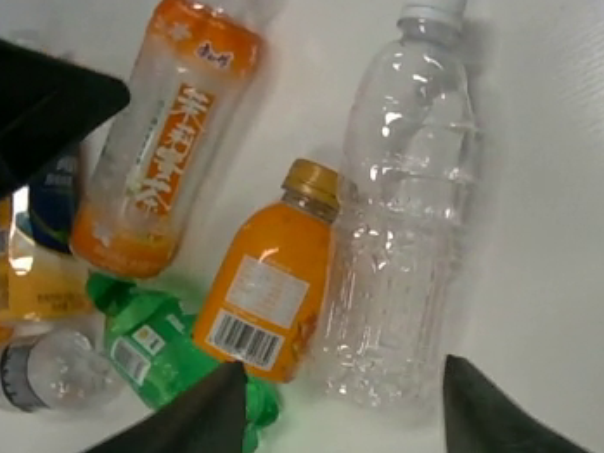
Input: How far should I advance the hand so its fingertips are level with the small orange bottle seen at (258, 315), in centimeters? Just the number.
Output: 13.5
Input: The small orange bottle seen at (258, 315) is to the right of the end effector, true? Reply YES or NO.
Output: NO
